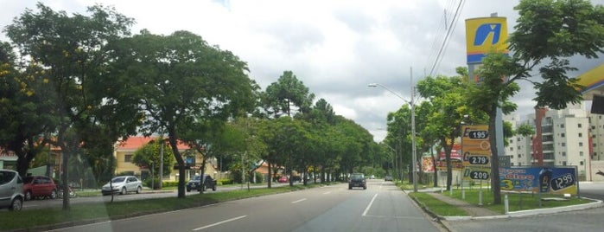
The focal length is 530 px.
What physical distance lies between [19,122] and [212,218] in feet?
50.1

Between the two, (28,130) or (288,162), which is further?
(288,162)

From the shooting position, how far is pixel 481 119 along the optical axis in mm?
34875

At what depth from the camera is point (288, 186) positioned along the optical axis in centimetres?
5869

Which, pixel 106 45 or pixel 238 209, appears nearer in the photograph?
pixel 106 45

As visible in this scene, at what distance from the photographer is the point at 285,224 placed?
1616 centimetres

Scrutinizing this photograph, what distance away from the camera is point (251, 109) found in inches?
1138

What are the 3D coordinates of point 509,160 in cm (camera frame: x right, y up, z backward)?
(1277, -274, -3294)

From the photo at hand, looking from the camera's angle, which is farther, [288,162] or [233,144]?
[288,162]

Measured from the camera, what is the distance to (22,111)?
88.5 ft

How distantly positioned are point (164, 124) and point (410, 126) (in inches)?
1544

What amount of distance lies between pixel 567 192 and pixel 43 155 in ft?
159

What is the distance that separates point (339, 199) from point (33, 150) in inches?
725

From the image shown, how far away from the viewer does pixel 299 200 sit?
30844mm

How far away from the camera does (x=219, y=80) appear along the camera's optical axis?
25859 millimetres

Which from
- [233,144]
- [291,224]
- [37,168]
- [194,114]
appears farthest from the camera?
[37,168]

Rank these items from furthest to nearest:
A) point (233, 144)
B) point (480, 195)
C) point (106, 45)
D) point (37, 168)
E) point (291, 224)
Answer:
point (37, 168), point (233, 144), point (480, 195), point (106, 45), point (291, 224)

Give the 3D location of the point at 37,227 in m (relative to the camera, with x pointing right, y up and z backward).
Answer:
(-7.23, -3.03, -14.62)

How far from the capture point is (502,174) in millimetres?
28500

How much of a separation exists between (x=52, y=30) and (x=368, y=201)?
18.8 m

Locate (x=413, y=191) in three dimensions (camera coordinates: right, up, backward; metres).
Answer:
(8.90, -6.04, -42.72)

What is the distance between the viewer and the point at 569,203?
68.6ft

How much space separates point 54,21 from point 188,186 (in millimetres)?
32171
